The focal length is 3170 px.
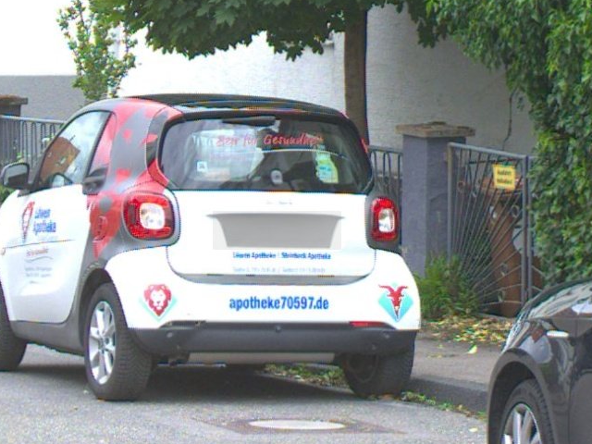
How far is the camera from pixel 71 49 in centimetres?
3227

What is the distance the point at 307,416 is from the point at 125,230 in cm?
140

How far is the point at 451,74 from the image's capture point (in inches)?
960

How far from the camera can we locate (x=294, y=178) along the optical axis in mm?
15846

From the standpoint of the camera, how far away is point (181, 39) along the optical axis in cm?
2324

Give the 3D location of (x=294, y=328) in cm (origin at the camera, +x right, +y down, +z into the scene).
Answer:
(-1, 53, 1580)

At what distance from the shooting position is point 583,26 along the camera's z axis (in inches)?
706

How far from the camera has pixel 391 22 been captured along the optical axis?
2281 centimetres

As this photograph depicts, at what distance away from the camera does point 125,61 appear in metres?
26.2

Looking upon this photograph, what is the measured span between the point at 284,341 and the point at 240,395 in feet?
2.52

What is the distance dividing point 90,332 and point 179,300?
123cm

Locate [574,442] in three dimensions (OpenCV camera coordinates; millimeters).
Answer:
(855, 671, 9808)

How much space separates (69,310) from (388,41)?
6.72m

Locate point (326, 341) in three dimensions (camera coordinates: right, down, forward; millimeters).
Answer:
(153, 591, 15820)

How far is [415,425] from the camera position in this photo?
15.2 m

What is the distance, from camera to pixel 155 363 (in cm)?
1561
